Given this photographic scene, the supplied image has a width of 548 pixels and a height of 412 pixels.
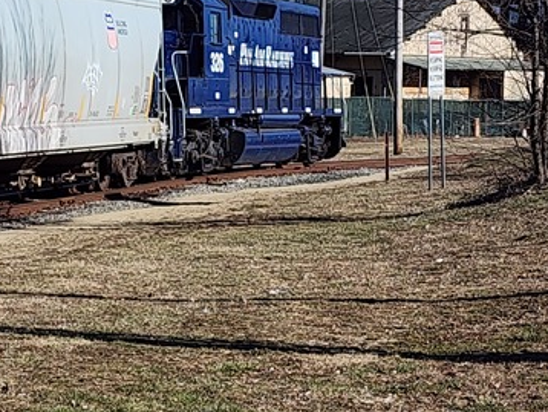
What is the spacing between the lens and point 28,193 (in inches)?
1094

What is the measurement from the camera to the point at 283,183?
31.2m

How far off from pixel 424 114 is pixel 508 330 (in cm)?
5575

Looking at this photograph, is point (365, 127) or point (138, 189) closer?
point (138, 189)

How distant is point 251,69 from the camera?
33.3m

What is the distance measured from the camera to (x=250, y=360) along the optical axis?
9683mm

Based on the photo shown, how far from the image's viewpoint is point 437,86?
26.4 metres

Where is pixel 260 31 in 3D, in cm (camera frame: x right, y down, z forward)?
(-31, -423, 3372)

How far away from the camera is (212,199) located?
26.0 metres

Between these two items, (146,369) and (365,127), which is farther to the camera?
(365,127)

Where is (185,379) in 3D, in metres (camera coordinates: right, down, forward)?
(-0.57, 1.12, 9.09)

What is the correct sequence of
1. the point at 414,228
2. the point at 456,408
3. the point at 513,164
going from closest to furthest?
the point at 456,408 < the point at 414,228 < the point at 513,164

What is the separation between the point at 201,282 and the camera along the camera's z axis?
13.8 meters

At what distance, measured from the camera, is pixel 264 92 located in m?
34.6

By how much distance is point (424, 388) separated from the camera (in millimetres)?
8785

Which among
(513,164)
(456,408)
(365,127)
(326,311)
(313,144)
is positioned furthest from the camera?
(365,127)

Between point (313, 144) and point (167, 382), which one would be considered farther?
point (313, 144)

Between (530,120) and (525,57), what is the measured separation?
3.22 feet

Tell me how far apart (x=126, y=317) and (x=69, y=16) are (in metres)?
13.0

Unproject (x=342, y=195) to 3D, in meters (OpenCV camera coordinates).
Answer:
(1.24, -0.20, 25.86)

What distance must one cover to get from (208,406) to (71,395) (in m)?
0.91

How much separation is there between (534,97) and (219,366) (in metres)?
12.9

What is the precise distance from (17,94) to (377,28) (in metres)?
54.5
